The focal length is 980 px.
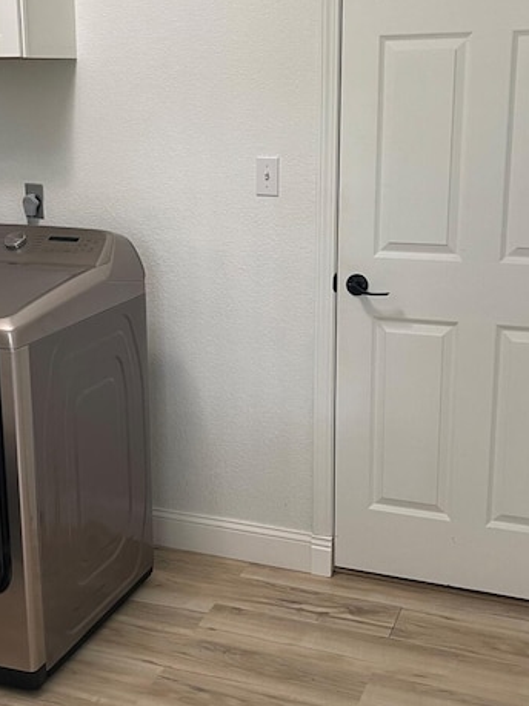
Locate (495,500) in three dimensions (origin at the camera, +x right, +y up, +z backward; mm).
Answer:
(650, -414, -2809)

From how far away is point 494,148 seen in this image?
2.57 meters

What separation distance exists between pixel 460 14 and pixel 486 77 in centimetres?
18

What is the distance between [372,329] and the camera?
2.81m

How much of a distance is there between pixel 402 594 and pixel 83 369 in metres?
1.18

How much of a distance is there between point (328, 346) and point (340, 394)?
0.49 ft

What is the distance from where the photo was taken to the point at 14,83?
3003 mm

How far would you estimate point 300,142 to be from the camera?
8.99 ft

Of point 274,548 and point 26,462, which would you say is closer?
point 26,462

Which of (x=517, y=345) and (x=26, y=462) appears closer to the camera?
(x=26, y=462)

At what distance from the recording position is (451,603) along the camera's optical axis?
287 cm

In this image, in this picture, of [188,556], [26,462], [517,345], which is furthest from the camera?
[188,556]

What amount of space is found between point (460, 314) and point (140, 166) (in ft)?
3.41

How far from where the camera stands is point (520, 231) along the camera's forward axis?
2.61 meters

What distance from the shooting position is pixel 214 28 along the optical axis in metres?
2.75

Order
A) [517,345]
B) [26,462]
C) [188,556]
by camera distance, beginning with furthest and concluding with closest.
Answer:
[188,556], [517,345], [26,462]

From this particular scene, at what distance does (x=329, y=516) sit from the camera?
2.99 metres

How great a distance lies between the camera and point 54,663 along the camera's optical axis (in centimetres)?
247

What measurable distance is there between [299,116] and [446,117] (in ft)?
1.33

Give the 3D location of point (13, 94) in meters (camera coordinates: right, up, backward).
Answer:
(-0.79, 0.81, -3.01)

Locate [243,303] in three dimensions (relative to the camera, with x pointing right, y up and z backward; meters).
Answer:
(-0.06, 0.15, -2.93)

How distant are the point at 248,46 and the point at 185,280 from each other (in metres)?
0.71

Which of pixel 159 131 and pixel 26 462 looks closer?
pixel 26 462
